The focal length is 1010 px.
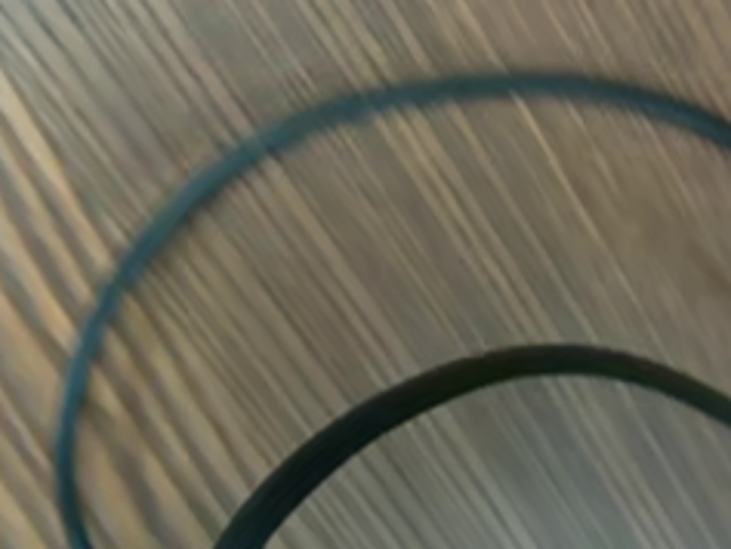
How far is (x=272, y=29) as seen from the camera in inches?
5.95

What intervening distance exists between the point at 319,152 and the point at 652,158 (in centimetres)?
5.2

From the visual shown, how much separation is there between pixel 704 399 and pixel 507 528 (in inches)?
1.55

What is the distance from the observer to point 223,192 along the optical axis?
0.156 m

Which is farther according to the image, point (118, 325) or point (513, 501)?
point (513, 501)

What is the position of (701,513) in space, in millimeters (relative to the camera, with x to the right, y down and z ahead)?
(58, 42, 185)

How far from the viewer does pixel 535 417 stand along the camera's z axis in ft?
0.573

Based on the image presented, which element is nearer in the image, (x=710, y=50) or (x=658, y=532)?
(x=710, y=50)

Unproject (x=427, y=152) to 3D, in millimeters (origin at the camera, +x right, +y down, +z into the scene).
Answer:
(9, -19, 160)

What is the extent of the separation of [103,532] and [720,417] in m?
0.107

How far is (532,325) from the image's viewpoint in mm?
170

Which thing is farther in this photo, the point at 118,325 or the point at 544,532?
the point at 544,532

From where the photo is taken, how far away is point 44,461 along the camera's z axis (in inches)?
6.37

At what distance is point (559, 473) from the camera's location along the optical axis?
178 millimetres

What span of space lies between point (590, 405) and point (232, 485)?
0.062 metres

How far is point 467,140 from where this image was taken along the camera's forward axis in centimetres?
16.1

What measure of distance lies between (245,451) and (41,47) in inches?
2.88

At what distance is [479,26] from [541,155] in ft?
0.073

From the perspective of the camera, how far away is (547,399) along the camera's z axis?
17.4 centimetres

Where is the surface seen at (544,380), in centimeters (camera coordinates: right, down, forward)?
(2.9, 1.8, 17.3)

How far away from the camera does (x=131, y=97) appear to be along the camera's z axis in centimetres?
15.0
